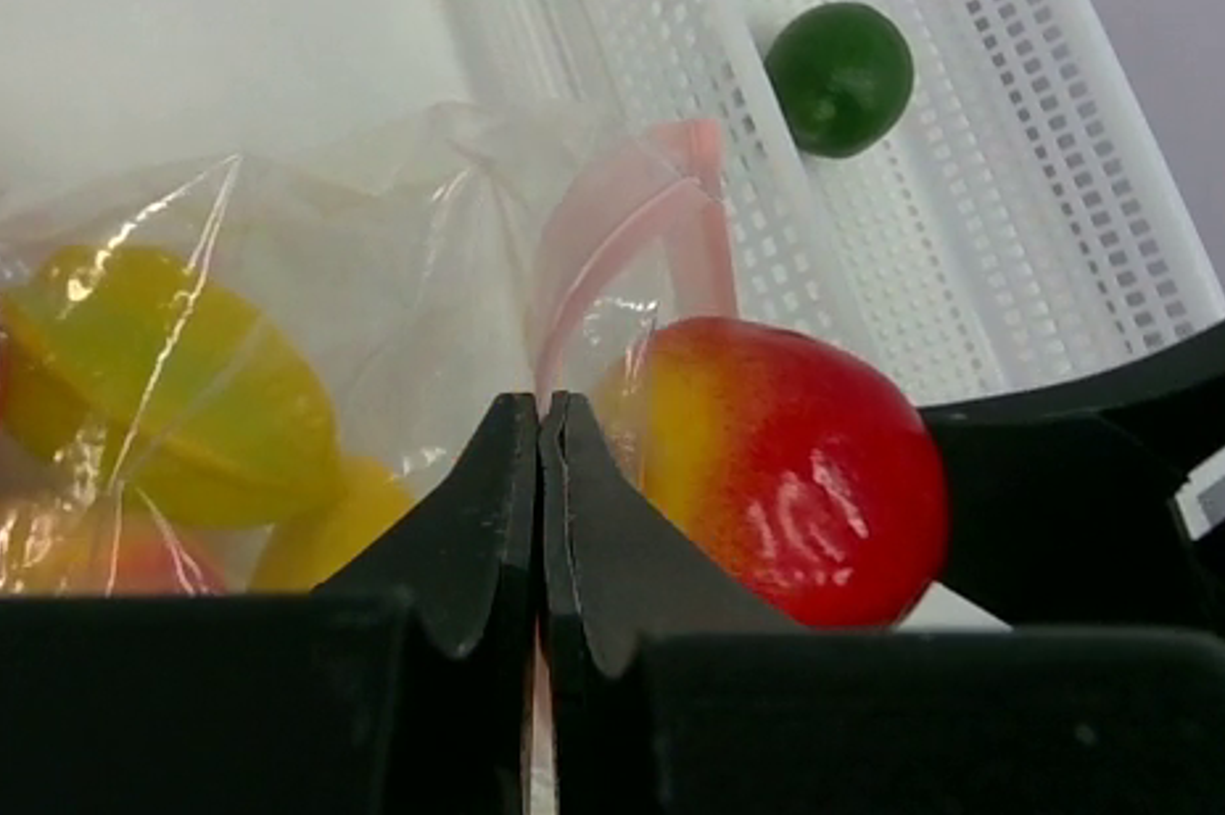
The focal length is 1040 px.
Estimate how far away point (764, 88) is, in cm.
34.5
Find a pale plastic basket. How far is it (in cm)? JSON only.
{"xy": [1009, 246], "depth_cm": 53.4}
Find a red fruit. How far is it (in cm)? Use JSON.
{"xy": [774, 447], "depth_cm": 18.1}
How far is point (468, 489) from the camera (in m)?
0.11
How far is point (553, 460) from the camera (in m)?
0.12
